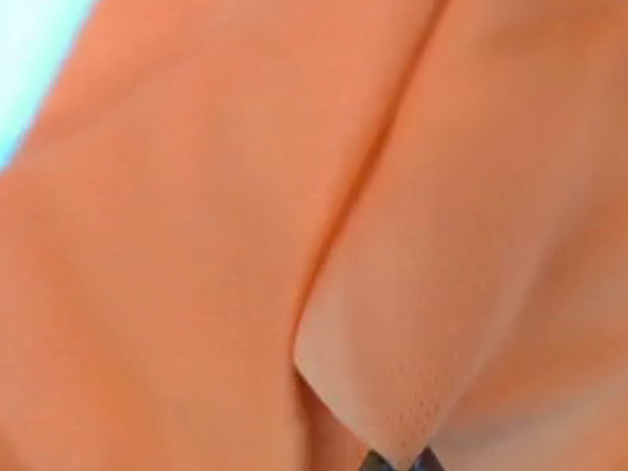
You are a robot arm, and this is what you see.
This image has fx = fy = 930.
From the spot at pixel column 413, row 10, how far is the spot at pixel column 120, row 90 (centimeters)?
~9.3 cm

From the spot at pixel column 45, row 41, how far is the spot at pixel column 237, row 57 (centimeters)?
~6.5 cm

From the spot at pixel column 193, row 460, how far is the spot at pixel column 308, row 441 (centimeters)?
~3.9 cm

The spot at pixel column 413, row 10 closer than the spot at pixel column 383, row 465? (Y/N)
N

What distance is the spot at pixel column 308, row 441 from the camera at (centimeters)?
~27.8 cm

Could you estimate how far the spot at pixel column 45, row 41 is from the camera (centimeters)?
~29.1 cm

